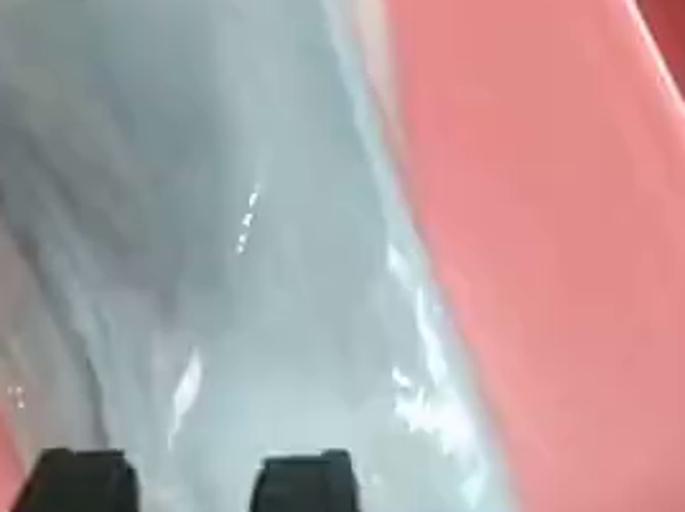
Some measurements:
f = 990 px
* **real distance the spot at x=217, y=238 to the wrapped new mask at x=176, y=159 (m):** 0.022
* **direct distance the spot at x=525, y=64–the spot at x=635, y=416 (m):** 0.102
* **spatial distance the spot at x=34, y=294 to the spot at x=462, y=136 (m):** 0.118
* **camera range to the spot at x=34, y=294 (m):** 0.244
